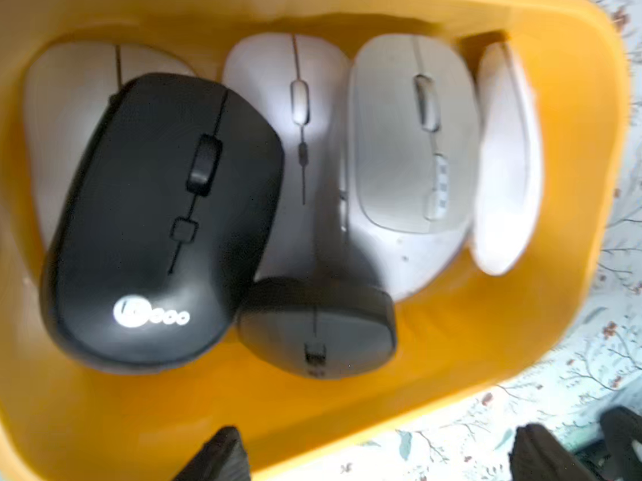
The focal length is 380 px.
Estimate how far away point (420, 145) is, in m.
0.128
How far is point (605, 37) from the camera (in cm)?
15.0
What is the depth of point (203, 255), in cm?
11.8
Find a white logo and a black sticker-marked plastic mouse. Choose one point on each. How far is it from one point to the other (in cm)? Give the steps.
White logo: at (134, 311), depth: about 11.1 cm
Black sticker-marked plastic mouse: at (317, 328), depth: about 11.9 cm
Offset in the image plane: about 5.2 cm
Depth offset = 11.9 - 11.1 = 0.8 cm
Straight-line distance = sqrt(offset in the image plane^2 + depth offset^2) = sqrt(5.2^2 + 0.8^2) = 5.3 cm
